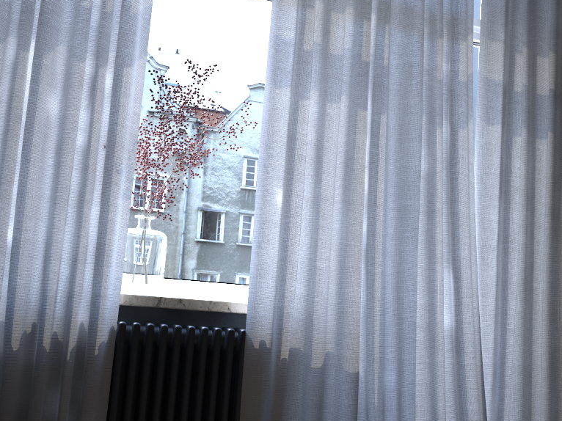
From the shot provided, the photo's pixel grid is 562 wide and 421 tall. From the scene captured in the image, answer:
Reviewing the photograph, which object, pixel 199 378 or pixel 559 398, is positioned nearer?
pixel 199 378

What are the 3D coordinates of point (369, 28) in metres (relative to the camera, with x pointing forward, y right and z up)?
(2.47, 0.33, 0.69)

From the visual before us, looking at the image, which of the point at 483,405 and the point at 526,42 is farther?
the point at 526,42

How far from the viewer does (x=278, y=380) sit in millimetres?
2197

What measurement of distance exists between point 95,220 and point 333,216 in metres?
0.84

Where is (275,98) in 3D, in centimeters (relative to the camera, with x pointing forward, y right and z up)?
(236, -2, 40)

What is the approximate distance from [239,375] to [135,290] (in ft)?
1.55

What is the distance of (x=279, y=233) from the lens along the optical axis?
2.31 metres

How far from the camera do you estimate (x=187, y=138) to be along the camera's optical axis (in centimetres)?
265

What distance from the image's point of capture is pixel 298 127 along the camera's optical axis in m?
2.33

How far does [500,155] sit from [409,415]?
1092 millimetres

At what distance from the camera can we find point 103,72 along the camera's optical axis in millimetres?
2148

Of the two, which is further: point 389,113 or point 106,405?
point 389,113

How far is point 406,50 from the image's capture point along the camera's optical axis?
2532mm

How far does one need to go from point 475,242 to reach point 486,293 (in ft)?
0.66

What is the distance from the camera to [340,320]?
91.2 inches

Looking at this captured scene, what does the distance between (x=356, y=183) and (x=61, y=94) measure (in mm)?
1062

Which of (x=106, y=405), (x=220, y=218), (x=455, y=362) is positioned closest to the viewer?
(x=106, y=405)

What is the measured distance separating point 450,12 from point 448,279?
1067 mm

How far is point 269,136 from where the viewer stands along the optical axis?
7.67 ft

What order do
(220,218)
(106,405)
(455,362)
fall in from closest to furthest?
(106,405)
(455,362)
(220,218)

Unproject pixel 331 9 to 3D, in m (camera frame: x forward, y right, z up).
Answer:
(2.44, 0.19, 0.75)

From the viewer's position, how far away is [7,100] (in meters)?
2.10
